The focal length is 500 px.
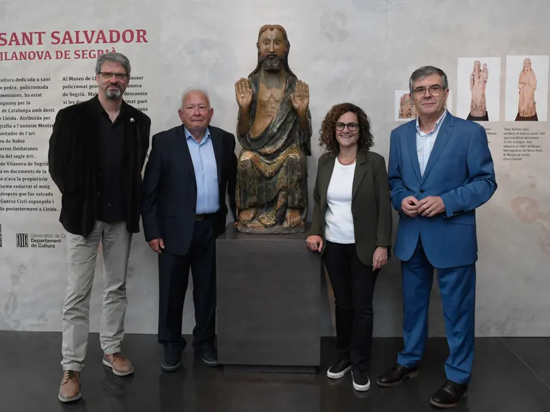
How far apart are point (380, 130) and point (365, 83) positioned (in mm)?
385

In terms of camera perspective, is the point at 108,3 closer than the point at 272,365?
No

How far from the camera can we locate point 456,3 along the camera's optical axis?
12.6 ft

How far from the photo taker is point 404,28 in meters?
3.89

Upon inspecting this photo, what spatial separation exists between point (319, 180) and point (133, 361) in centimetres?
186

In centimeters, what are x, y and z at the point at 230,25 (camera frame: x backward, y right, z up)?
(-398, -36, 144)

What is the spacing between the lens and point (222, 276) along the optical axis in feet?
10.7

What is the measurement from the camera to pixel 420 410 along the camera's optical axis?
2816mm

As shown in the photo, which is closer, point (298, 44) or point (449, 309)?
point (449, 309)

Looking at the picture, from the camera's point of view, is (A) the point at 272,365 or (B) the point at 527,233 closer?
(A) the point at 272,365

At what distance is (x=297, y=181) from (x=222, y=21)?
5.06 ft

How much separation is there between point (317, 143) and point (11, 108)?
8.41ft

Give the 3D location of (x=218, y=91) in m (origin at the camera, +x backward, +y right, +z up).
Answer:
(-4.05, -0.45, 0.93)

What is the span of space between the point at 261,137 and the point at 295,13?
118 centimetres

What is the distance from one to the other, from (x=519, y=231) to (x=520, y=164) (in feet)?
1.74

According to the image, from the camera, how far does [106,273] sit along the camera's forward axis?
10.8 ft

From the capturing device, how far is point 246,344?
3281 millimetres

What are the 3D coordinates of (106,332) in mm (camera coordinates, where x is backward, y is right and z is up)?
(-3361, -1132, -847)

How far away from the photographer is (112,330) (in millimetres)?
3353

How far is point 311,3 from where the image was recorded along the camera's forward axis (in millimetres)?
3912

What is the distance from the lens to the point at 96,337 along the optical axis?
404 centimetres
